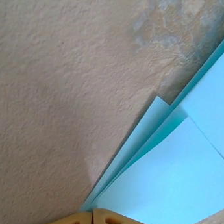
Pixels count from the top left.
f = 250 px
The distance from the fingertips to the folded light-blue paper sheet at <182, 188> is 4.4 centimetres.
